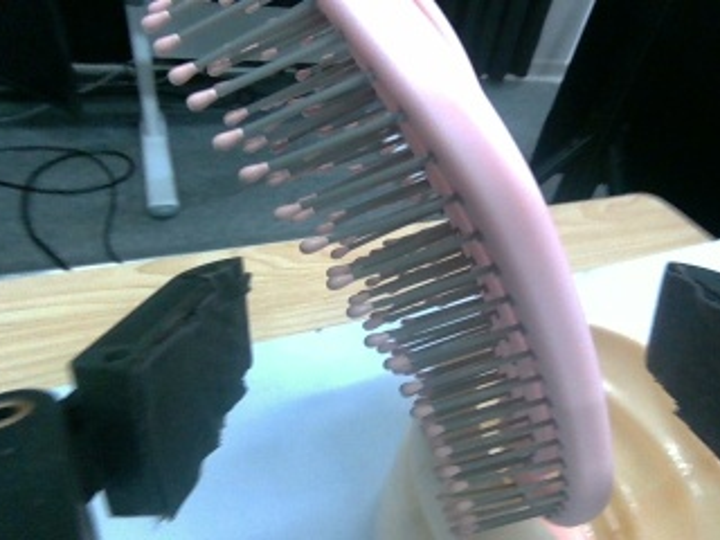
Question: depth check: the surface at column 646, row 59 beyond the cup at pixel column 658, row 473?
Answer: Yes

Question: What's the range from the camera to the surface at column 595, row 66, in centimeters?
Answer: 113.9 centimeters

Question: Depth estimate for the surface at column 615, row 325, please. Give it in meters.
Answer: 0.302 meters

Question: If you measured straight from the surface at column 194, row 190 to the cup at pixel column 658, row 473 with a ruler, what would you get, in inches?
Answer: 54.4 inches

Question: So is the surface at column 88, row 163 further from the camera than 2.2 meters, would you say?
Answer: No

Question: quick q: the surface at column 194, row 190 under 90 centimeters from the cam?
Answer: No

